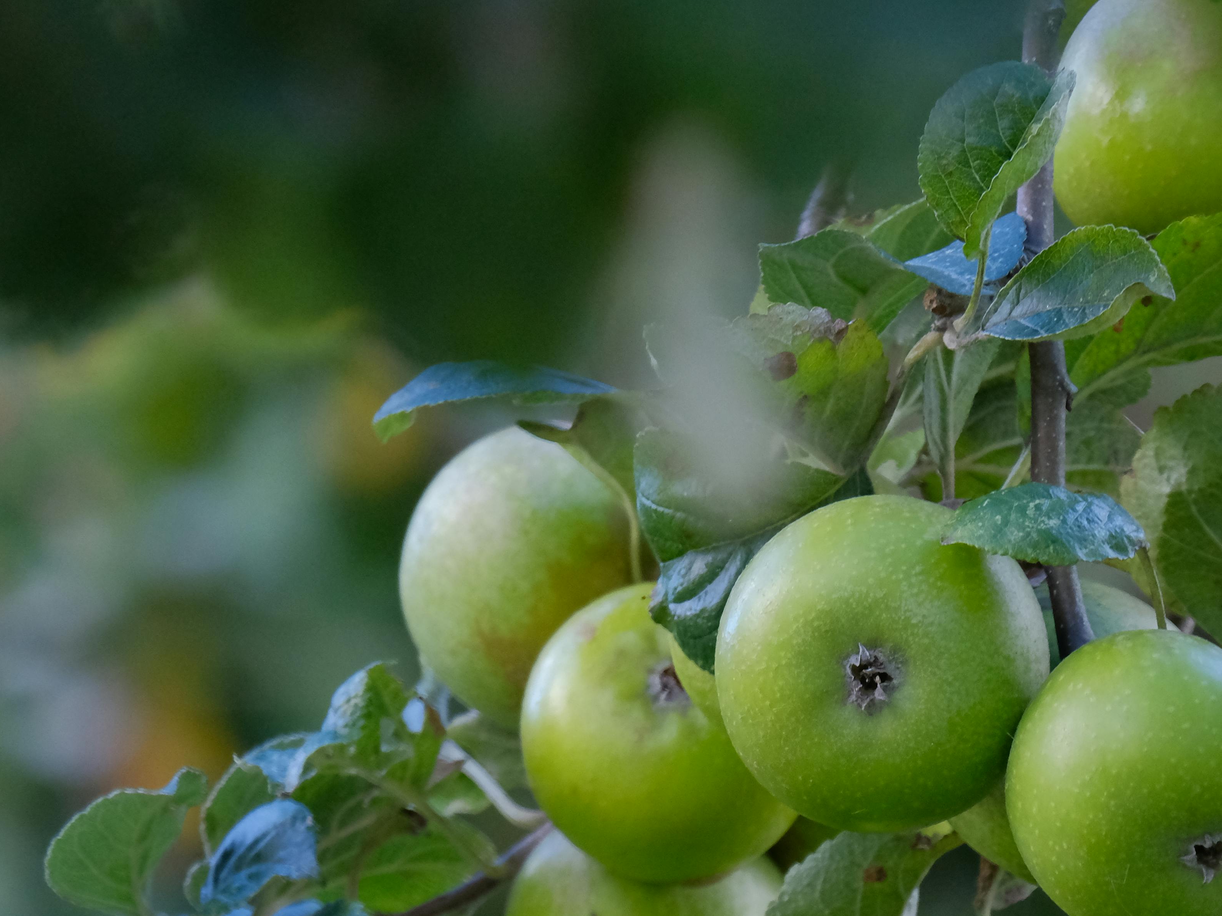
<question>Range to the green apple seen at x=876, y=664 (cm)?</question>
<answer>50.5 centimeters</answer>
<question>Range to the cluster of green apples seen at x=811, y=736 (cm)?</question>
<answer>51.2 centimeters</answer>
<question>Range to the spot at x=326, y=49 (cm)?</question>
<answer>32.5 centimeters</answer>
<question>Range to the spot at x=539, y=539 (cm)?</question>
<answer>64.5 centimeters</answer>
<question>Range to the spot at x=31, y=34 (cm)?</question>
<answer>32.8 centimeters</answer>
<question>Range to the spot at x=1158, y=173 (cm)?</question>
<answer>56.0 centimeters</answer>
